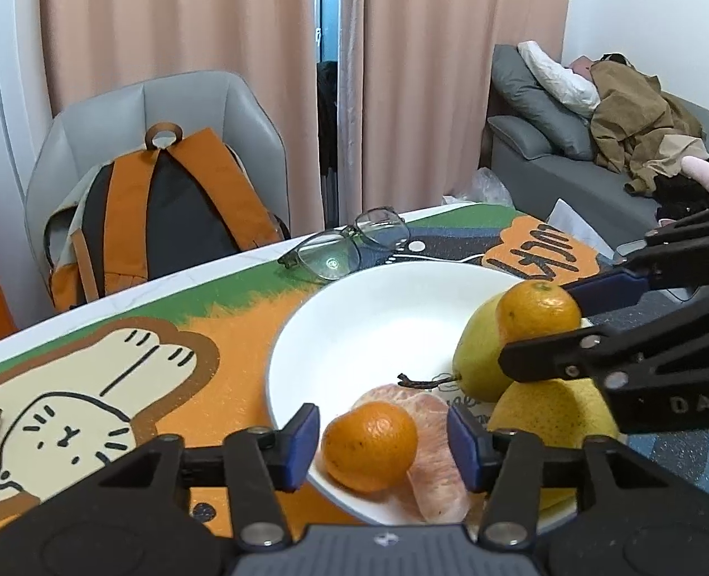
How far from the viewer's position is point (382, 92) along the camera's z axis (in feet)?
4.853

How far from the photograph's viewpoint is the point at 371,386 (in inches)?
9.43

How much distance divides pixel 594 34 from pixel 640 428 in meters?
2.607

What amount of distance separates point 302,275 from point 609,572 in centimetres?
33.2

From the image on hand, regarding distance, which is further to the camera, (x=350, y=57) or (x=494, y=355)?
(x=350, y=57)

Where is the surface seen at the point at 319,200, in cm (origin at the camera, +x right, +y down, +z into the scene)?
(-13.9, -34.6, 161.6)

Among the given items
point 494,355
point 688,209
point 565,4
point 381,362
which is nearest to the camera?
point 494,355

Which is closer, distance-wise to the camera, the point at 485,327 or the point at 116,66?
the point at 485,327

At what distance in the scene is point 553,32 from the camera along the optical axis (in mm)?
1832

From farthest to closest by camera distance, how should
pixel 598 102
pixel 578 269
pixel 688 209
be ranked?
pixel 598 102, pixel 688 209, pixel 578 269

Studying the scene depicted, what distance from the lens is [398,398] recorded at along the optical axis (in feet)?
0.682

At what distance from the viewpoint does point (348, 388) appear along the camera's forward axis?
0.235 m

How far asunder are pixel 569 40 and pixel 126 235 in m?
2.554

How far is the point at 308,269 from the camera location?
1.138 feet

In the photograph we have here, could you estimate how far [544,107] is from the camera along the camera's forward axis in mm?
1684

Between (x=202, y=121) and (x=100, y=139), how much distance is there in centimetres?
18.6

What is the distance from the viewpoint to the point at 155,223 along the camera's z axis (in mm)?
532

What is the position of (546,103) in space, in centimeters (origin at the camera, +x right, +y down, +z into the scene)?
(89.1, -89.3, 168.5)

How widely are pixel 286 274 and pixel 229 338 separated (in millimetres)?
89

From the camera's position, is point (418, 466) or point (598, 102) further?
point (598, 102)

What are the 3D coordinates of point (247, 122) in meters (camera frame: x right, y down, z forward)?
(-0.181, -0.276, 0.639)

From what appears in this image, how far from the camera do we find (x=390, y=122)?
5.160 feet

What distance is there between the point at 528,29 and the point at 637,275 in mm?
2244
